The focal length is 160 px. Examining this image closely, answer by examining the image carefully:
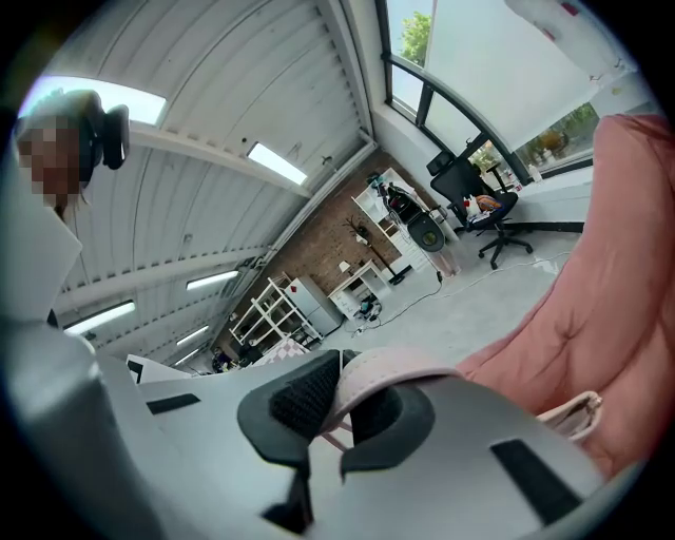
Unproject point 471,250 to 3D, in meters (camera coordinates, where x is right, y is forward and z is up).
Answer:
(1.996, 1.996, 0.325)

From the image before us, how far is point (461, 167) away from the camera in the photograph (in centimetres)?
140.0

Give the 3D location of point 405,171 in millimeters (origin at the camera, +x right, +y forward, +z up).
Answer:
(1506, 3151, 2305)

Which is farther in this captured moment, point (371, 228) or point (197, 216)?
point (371, 228)

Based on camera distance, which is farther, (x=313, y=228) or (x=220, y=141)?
(x=313, y=228)

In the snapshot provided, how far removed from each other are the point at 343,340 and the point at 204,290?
388.4cm

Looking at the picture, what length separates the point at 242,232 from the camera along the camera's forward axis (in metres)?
3.19

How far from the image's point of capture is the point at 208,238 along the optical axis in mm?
2493

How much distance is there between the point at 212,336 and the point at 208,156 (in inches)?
260.48

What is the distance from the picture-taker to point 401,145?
95.17 inches

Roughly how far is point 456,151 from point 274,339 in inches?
251.61

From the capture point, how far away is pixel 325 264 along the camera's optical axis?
4230 millimetres

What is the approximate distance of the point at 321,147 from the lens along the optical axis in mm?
2619

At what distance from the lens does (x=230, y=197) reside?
2199 millimetres

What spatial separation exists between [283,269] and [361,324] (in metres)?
2.85

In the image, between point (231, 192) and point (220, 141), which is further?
point (231, 192)

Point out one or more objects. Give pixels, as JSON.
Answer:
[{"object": "strap", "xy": [392, 369]}]

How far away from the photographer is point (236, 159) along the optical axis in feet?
5.27
